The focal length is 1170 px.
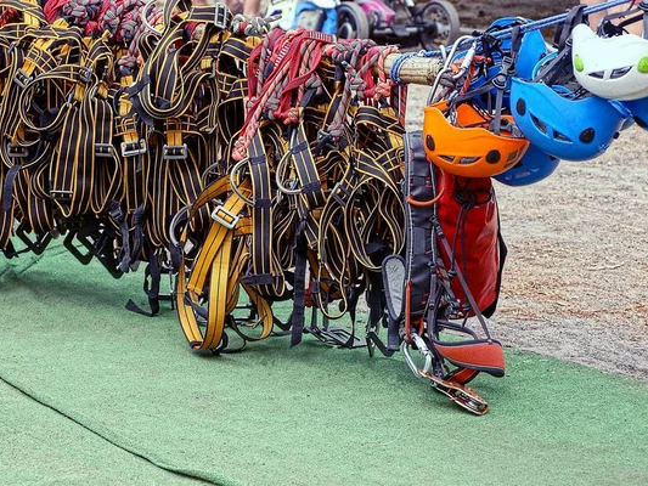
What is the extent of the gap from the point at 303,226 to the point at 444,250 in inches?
22.1

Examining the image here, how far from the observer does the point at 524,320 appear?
4.81 meters

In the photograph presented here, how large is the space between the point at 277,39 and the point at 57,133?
1.05m

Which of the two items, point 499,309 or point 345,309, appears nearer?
point 345,309

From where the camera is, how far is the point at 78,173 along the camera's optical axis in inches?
175

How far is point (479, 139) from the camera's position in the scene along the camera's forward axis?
10.7ft

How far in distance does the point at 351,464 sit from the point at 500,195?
13.5ft

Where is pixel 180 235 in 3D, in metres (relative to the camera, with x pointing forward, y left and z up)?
(4.32, 0.53, 0.03)

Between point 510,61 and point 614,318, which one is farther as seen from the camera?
point 614,318

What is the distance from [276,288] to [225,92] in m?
0.74

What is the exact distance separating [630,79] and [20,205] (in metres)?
2.67

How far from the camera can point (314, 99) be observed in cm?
397

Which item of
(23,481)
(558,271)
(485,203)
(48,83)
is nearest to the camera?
(23,481)

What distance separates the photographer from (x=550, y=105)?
3110 millimetres

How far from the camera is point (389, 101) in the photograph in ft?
12.5

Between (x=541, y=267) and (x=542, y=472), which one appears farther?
(x=541, y=267)

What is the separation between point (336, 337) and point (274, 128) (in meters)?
0.81

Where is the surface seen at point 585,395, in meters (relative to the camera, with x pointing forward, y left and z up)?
(3.78, -0.85, -0.49)

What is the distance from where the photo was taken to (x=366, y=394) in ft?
12.3

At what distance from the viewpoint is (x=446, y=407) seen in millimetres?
3610

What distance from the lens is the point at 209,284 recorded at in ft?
13.6

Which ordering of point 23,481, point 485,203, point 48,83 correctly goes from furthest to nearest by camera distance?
point 48,83 → point 485,203 → point 23,481

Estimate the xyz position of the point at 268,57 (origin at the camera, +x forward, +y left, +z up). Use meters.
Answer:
(4.02, 0.19, 0.64)
